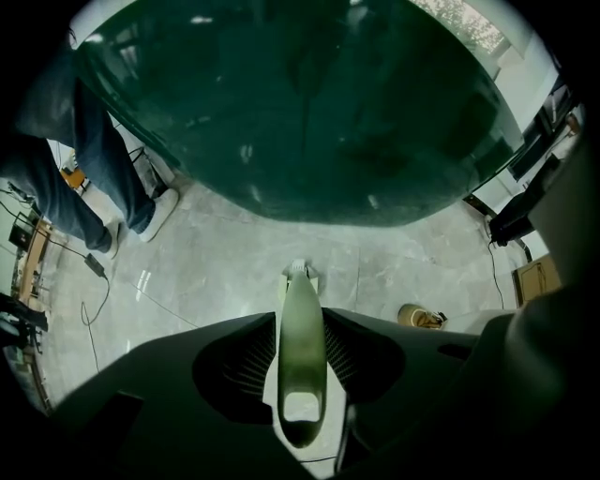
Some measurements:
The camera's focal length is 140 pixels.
Operator: What's the as-the-crow-flies distance from the surface at (329, 260) to the surface at (168, 239) in centimetres?
Robot: approx 68.0cm
Operator: What's the as-the-crow-flies distance from the surface at (324, 292) to the surface at (386, 241) in centimetres?
Robot: approx 32.8cm
Operator: What's the as-the-crow-flies distance from the surface at (344, 288) to the surface at (212, 313) in centimetres?
Robot: approx 44.8cm
Operator: From the camera's point of view, is the surface at (324, 292) more than 66cm away? True or false?
Robot: false
Operator: Give me the range from the camera to the surface at (329, 260). Use centimetres.
Robot: About 48.5cm.
Operator: I need to know if the surface at (386, 241) is closer than 100cm to the camera. True or false?
Robot: true
Operator: Distance of the surface at (223, 281) from camera < 30cm? True or false?
Robot: false
Operator: Hey, which is nearer the camera, the surface at (212, 313) or the surface at (168, 239)?
Robot: The surface at (212, 313) sits closer.
